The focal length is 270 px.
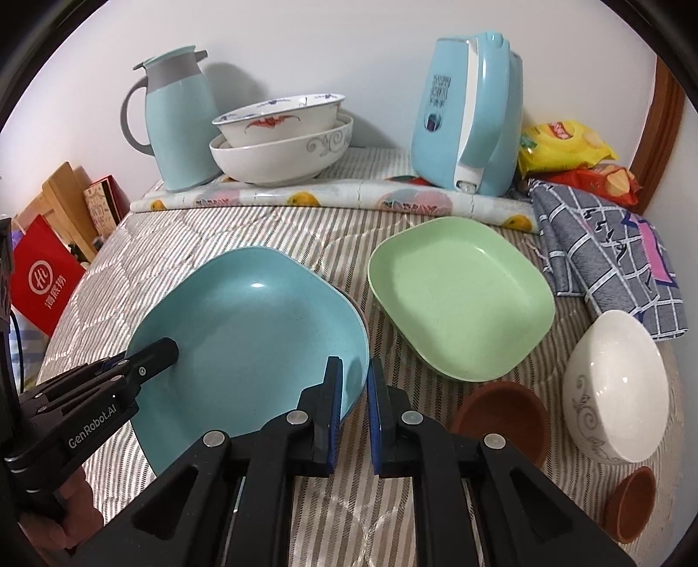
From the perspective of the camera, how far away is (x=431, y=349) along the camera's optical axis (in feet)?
0.633

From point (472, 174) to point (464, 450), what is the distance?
28.5 cm

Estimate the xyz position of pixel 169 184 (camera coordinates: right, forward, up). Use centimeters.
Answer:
(-30.4, 33.5, 18.6)

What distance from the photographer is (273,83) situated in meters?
0.322

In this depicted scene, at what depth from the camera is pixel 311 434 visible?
74 mm

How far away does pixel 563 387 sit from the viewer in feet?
0.477

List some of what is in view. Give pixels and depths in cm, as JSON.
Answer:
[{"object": "blue plate", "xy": [253, 332], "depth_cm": 17.6}, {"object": "green plate", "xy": [463, 301], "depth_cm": 21.8}]

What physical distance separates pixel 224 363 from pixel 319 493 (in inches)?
4.23

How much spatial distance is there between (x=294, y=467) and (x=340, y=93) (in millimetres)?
459

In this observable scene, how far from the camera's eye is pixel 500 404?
146mm

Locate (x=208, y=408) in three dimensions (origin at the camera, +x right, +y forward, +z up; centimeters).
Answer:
(-9.7, 14.9, -7.3)

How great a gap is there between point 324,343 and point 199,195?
11.38 inches

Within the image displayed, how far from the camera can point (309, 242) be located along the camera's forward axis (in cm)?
26.3

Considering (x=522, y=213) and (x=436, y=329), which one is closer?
(x=436, y=329)

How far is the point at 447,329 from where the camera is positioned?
0.203 meters

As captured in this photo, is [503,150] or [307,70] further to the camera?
[307,70]

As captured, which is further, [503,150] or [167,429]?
[503,150]

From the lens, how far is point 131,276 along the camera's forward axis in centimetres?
25.1
